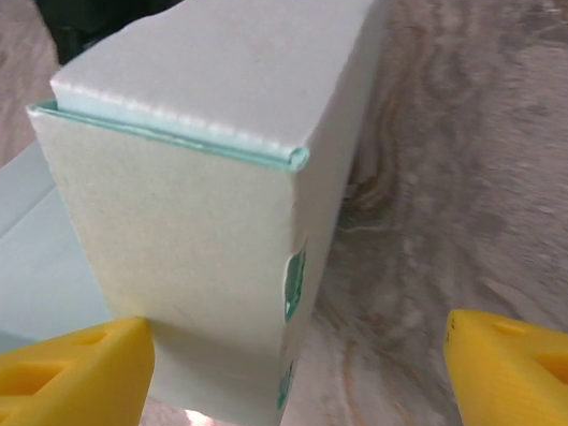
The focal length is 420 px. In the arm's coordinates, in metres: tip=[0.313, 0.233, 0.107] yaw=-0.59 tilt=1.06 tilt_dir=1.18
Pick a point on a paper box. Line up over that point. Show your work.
Paper box: at (198, 135)
Where the gripper would land: (298, 332)
Offset right in the image ≈ 0.007 m (as if seen from straight overhead; perspective puts the point's pixel left of the landing spot)
Offset up in the image ≈ 0.012 m
Image right, in the arm's axes = (cos(yaw), sin(yaw)) = (cos(-0.59), sin(-0.59)) = (0.831, -0.556)
Image up, in the arm's axes = (-sin(yaw), cos(yaw)) = (0.556, 0.831)
Move = offset right * image right + offset up * image up = 0.007 * (0.831, -0.556) + 0.012 * (0.556, 0.831) = (0.012, 0.006) m
Goal = tip + move = (0.313, 0.233) + (0.012, 0.006) = (0.325, 0.239) m
Length of the move = sqrt(0.012^2 + 0.006^2) = 0.013 m
Already lined up (within 0.02 m)? 0.013 < 0.02, so yes
